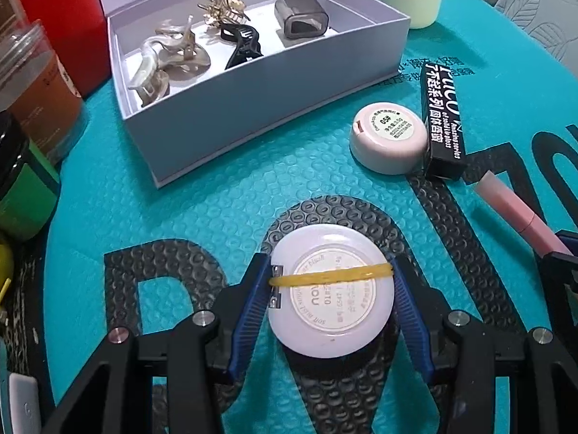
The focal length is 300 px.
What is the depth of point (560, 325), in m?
0.13
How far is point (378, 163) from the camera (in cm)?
17.8
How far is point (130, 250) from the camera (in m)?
0.14
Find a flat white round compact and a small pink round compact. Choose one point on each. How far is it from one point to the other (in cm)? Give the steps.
Flat white round compact: at (332, 300), depth: about 10.6 cm
Small pink round compact: at (390, 137), depth: about 17.3 cm
Offset in the image plane: about 8.0 cm
Depth offset = 17.3 - 10.6 = 6.7 cm
Total distance = sqrt(offset in the image plane^2 + depth offset^2) = sqrt(8.0^2 + 6.7^2) = 10.4 cm
